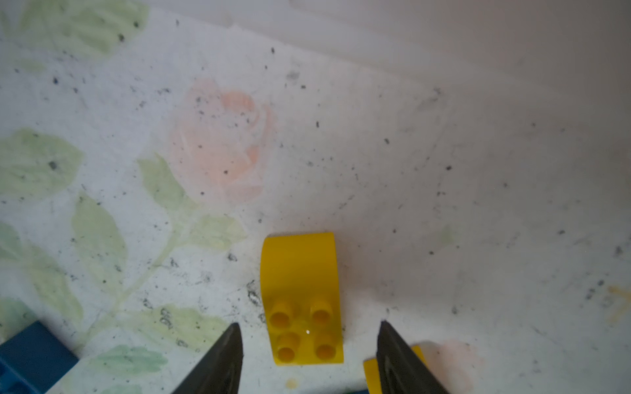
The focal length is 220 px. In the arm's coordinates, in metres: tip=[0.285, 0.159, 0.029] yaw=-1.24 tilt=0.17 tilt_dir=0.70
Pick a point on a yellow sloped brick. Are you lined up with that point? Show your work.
Yellow sloped brick: pixel (301, 299)
Going straight down, the gripper lands at: (311, 329)
Error right in the picture ~ -0.005 m
Error up in the picture ~ 0.013 m
Picture right, in the arm's axes = (cos(yaw), sin(yaw)) = (cos(-1.24), sin(-1.24)) = (0.325, -0.946)
Picture up, in the arm's axes = (-sin(yaw), cos(yaw)) = (0.946, 0.325)
Move = error right * picture right + error up * picture up = -0.005 * (0.325, -0.946) + 0.013 * (0.946, 0.325) = (0.011, 0.009) m
Goal = tip + move = (0.285, 0.159) + (0.011, 0.009) = (0.296, 0.168) m
Distance to move = sqrt(0.011**2 + 0.009**2) = 0.014 m
Lined up (within 0.02 m)? 0.014 < 0.02, so yes
